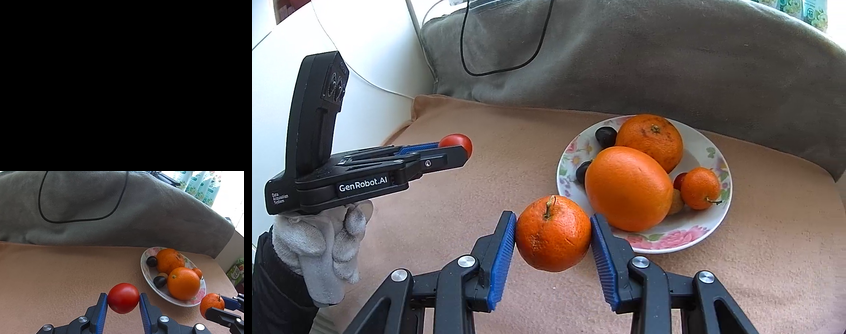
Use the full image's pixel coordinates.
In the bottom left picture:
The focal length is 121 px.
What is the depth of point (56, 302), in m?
0.172
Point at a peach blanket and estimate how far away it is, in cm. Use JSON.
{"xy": [37, 284], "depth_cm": 18.1}
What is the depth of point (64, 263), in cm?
23.1
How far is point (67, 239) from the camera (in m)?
0.237
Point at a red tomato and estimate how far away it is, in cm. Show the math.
Position in the image: (123, 298)
Edge pixels: (111, 309), (135, 286)
Span in pixels = √((135 - 111)² + (309 - 286)²) = 33 px
True span ≈ 3.2 cm
Depth = focal length × true span / span in pixels = 121 × 3.2 / 33 = 11.7 cm
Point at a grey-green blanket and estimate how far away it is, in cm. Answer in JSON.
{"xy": [90, 207], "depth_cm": 21.1}
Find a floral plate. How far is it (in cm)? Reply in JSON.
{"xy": [195, 301], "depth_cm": 21.0}
